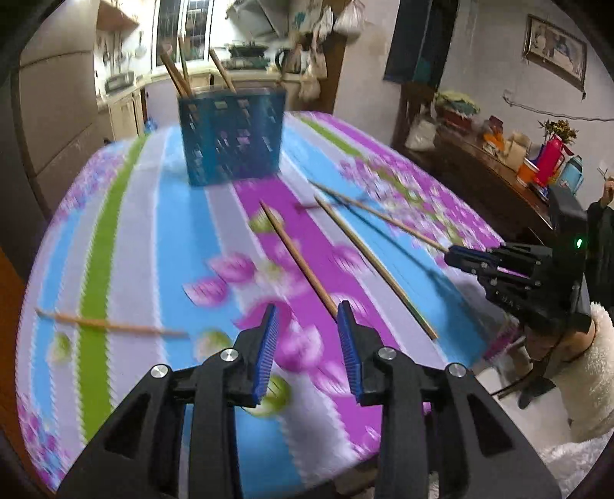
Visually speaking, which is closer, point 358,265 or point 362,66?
point 358,265

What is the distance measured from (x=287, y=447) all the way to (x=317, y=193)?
12.17 inches

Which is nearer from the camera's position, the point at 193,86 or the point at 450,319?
the point at 450,319

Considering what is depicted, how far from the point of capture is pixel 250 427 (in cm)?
13.1

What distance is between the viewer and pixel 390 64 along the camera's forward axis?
116.9cm

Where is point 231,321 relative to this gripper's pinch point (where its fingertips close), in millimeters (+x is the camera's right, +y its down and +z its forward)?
(-65, 23, 58)

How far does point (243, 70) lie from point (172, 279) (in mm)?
2018

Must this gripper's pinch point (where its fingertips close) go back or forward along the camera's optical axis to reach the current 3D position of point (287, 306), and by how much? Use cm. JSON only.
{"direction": "forward", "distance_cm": 7.5}

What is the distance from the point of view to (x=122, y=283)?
0.625 feet

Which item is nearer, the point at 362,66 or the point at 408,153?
the point at 362,66

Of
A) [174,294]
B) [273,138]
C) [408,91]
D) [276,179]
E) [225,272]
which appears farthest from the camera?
[408,91]

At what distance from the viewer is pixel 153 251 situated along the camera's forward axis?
225mm

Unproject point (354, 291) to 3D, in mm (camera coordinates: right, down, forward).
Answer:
(45, 36, 227)

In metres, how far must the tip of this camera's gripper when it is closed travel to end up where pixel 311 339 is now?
0.07

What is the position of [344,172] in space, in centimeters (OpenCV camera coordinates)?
(6.4, -14.3, 39.2)

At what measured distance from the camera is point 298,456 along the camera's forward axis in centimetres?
12.0

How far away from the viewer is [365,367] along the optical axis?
2.81 inches

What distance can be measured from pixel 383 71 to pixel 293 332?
172.0 cm

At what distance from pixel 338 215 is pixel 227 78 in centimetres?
26.4

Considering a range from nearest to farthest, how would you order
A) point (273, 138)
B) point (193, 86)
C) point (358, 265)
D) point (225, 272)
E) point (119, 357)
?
1. point (119, 357)
2. point (225, 272)
3. point (358, 265)
4. point (273, 138)
5. point (193, 86)

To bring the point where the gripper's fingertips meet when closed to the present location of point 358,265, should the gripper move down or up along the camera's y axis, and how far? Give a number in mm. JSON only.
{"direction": "up", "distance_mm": 22}

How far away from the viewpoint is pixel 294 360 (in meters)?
0.17

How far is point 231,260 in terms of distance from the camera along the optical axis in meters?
0.23

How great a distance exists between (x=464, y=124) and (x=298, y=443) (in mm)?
2212

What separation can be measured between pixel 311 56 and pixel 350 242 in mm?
1449

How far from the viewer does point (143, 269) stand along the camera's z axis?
207 mm

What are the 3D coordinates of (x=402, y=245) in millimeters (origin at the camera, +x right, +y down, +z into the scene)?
(120, -11, 283)
